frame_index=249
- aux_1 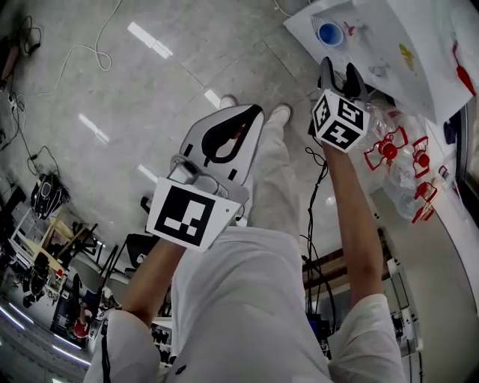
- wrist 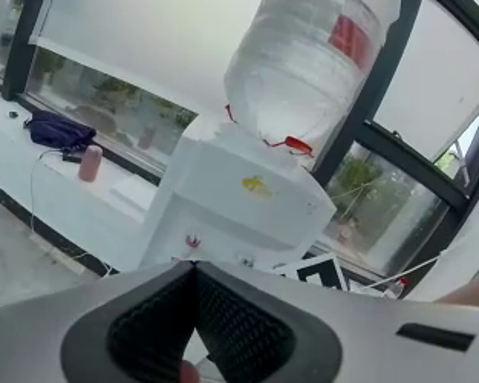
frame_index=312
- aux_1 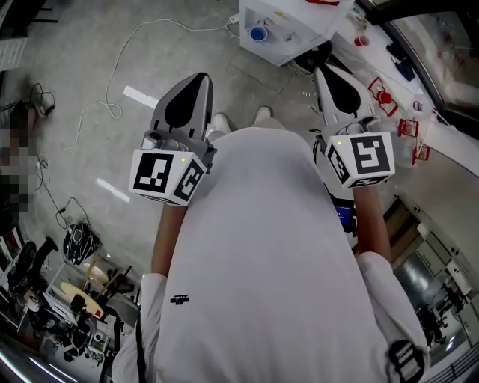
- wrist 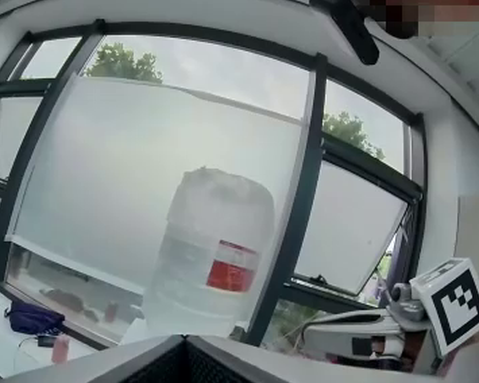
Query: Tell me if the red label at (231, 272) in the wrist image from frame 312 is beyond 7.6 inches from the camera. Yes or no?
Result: yes
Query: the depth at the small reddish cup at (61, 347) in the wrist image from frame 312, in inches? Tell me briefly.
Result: 19.3 inches or so.
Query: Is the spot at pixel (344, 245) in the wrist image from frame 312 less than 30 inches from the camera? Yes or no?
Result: no
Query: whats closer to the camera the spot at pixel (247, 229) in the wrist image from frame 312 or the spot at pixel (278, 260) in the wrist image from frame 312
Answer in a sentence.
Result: I'd say the spot at pixel (247, 229) in the wrist image from frame 312.
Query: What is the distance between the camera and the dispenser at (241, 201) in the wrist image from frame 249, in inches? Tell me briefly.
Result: About 14.9 inches from the camera.
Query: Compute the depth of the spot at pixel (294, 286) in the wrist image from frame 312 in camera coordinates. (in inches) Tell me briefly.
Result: Maybe 37.5 inches.
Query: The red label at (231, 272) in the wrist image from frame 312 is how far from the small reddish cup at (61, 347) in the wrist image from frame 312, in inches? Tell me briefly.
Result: approx 35.1 inches
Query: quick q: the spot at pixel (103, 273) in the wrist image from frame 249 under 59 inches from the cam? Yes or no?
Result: yes
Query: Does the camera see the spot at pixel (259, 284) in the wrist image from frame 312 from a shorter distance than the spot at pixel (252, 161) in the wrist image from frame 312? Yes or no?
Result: yes
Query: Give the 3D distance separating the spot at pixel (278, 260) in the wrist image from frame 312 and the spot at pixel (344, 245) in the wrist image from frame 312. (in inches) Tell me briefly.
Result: Roughly 22.5 inches.
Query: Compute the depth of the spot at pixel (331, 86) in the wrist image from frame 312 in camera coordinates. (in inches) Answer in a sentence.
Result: It's about 54.8 inches away.
